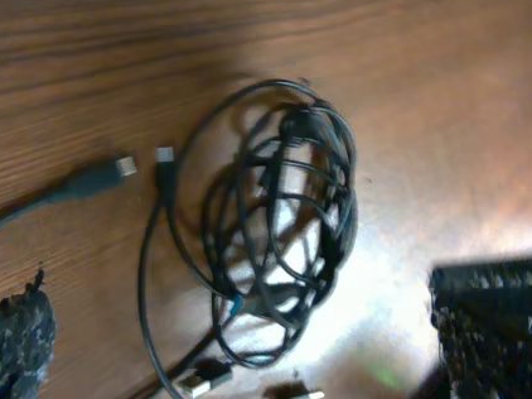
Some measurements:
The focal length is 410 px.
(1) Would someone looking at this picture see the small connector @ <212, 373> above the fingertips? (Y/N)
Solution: N.
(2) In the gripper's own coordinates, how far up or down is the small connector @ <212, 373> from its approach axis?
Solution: 12.9 centimetres down.
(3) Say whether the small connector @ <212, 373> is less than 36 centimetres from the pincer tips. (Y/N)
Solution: Y.
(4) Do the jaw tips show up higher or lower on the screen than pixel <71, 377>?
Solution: Higher.
